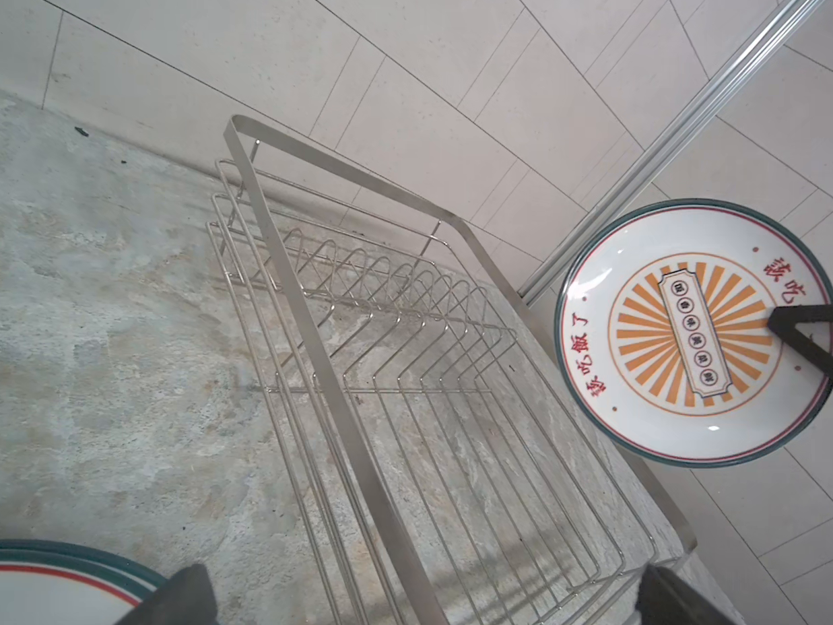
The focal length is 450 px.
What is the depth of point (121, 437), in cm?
25.4
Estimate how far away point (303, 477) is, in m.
0.312
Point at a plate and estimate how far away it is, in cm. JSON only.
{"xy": [681, 374], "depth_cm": 33.0}
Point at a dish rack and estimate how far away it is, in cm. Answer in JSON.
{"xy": [478, 533], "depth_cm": 38.3}
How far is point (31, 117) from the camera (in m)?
0.377
